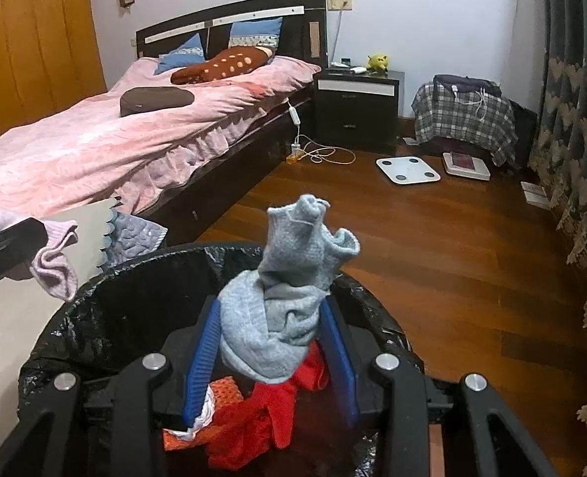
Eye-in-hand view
More than 70 centimeters between the camera and the spot at (191, 321)?
A. No
B. Yes
A
More than 11 centimeters between the camera and the spot at (380, 391)?
A. Yes
B. No
B
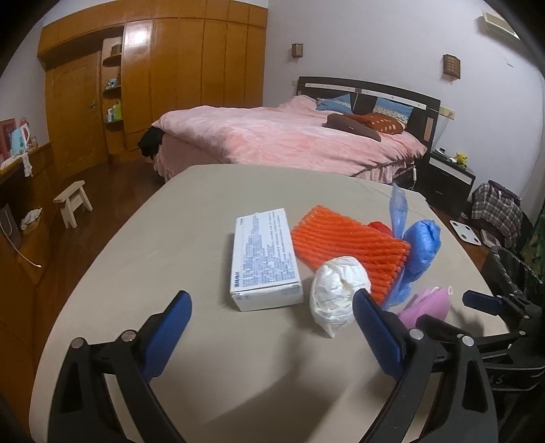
More than 8 centimeters between the camera and the spot at (384, 395)?
A. Yes
B. No
A
More than 30 centimeters between the camera and the spot at (367, 239)?
A. No
B. Yes
A
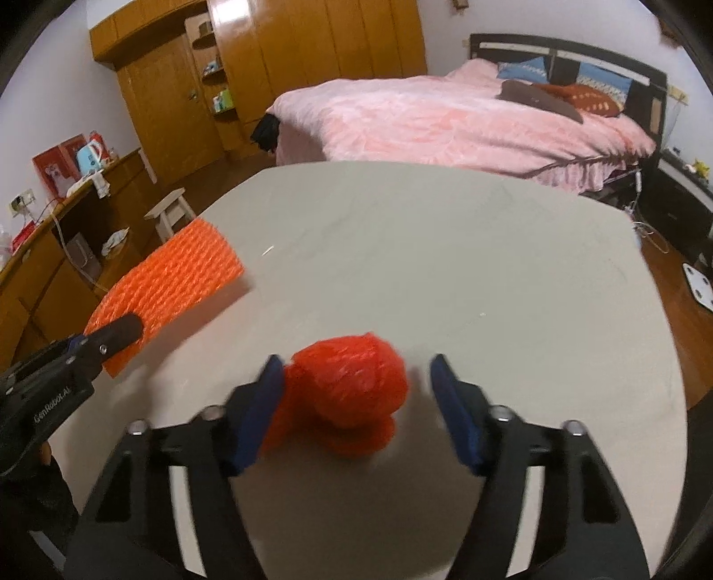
More than 400 centimeters between the camera and the spot at (188, 190)?
A. No
B. Yes
A
More than 400 centimeters between the camera and the spot at (309, 61)?
A. Yes
B. No
B
